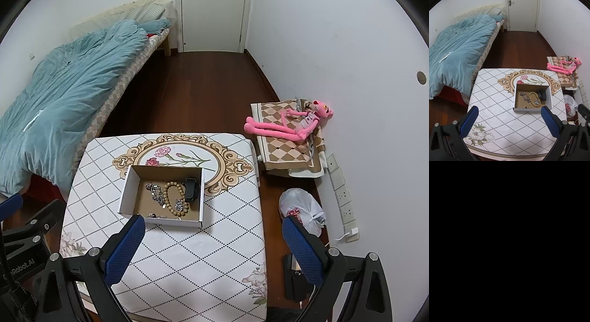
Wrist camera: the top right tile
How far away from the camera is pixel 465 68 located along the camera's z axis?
1.278 feet

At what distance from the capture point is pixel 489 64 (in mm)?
1174

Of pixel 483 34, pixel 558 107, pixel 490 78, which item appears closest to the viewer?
pixel 558 107

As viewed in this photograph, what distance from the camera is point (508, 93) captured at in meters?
0.412

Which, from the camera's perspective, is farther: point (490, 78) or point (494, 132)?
point (490, 78)

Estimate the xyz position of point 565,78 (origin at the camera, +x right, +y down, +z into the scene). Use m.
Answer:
(0.665, -0.036, 0.718)

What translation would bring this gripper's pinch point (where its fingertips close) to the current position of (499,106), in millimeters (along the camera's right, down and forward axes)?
(-51, 93, 243)

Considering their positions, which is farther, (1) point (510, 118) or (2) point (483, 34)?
(2) point (483, 34)

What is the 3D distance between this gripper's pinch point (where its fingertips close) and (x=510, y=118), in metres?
0.253

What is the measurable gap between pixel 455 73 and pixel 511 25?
7.271 ft

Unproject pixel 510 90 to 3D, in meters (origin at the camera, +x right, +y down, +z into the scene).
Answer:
(0.008, 0.055, 0.422)

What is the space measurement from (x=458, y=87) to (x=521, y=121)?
388mm

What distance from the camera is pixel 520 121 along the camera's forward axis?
1.069ft

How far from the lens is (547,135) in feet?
0.887

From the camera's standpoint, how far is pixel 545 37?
1.521m

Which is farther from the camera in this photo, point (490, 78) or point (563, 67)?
point (563, 67)

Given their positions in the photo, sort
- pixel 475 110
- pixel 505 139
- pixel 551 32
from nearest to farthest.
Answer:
pixel 475 110
pixel 505 139
pixel 551 32

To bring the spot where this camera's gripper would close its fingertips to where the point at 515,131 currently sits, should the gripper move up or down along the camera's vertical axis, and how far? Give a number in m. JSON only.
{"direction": "down", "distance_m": 0.199}

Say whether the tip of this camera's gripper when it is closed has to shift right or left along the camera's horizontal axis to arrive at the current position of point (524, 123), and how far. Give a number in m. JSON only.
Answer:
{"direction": "right", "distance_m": 0.075}

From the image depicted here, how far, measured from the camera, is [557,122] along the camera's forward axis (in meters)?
0.064

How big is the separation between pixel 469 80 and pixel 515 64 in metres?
0.848

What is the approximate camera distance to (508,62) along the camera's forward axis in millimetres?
1186

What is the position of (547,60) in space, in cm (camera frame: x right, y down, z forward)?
(67.6, -36.0, 121.3)

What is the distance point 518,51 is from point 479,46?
0.955 m

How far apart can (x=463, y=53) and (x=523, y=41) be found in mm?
1499

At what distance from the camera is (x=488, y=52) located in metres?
0.703

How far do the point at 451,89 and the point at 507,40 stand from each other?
1.606 m
